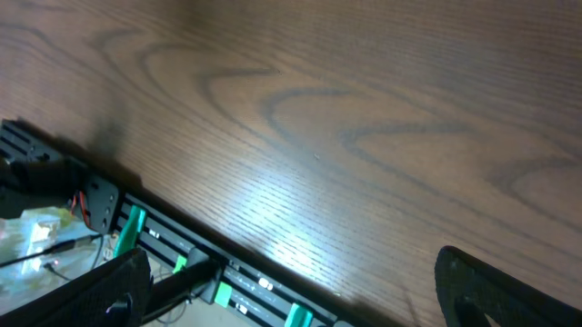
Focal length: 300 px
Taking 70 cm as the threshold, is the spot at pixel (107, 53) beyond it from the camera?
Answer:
no
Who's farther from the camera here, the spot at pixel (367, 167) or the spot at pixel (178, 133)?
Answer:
the spot at pixel (178, 133)
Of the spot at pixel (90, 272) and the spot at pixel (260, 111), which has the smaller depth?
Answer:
the spot at pixel (90, 272)
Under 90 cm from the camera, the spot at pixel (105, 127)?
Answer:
yes
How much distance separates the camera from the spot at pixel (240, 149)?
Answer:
approx. 34.4 cm
